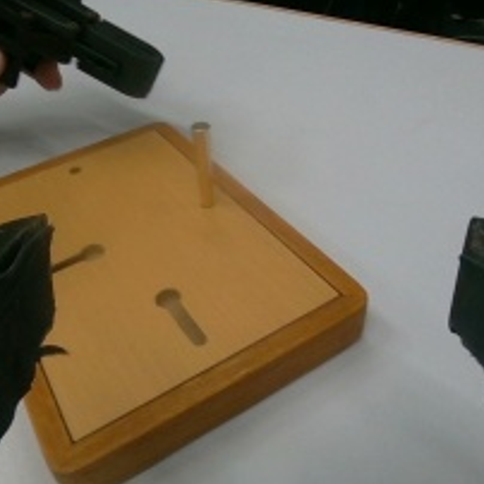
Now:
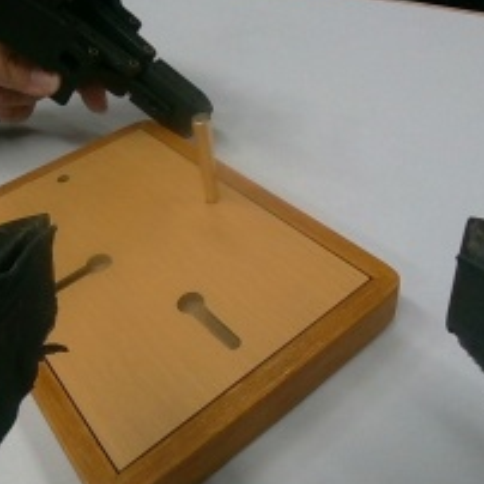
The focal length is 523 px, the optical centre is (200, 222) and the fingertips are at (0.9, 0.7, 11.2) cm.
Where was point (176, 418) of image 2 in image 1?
[134, 401]
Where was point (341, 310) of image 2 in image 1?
[305, 321]
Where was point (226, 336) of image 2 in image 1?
[194, 333]
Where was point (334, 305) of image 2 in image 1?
[299, 316]
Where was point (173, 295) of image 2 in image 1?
[153, 290]
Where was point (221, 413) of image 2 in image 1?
[175, 402]
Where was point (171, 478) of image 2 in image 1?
[122, 453]
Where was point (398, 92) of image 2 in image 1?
[344, 108]
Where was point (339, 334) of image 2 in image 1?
[298, 343]
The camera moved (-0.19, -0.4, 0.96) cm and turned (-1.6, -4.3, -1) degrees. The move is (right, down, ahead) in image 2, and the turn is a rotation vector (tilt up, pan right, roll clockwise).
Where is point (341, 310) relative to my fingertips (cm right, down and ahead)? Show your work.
Match in image 1: (305, 321)
Lens distortion: small
Corrected for the turn = (305, 321) rotated by (1.6, 4.3, 1) degrees = (344, 310)
Disparity in x = 344 - 341 = 3 px, too small to triangulate
Estimated depth ~ 17.3 cm
Right of the camera = (x - centre x) * depth / focal length = (341 - 200) * 17.3 / 523 = 4.7 cm
Down from the camera = (y - centre y) * depth / focal length = (310 - 222) * 17.3 / 523 = 2.9 cm
From the fingertips = (right, down, depth) - fingertips = (4.7, 2.9, 17.3) - (0.9, 0.7, 11.2) = (3.8, 2.2, 6.1) cm
Between the fingers? no
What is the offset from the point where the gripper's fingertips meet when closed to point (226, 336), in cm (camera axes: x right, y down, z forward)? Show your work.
Match in image 1: (194, 333)
Lens distortion: small
Corrected for the turn = (194, 333) rotated by (1.6, 4.3, 1) degrees = (231, 318)
Disparity in y = 318 - 336 = -18 px
Pixels from centre = 318 - 222 = 96 px
Depth = (focal length * move down - pixels from centre * move ahead) / disparity = (523 * (-0.4) - 96 * 0.96) / (-18) = (-209.2 - 92.16) / (-18) = -301.36 / (-18) = 16.7 cm
Right of the camera = (x - centre x) * depth / focal length = (226 - 200) * 16.7 / 523 = 0.8 cm
Down from the camera = (y - centre y) * depth / focal length = (336 - 222) * 16.7 / 523 = 3.6 cm
From the fingertips = (right, down, depth) - fingertips = (0.8, 3.6, 16.7) - (0.9, 0.7, 11.2) = (-0.1, 2.9, 5.5) cm
Between the fingers? no
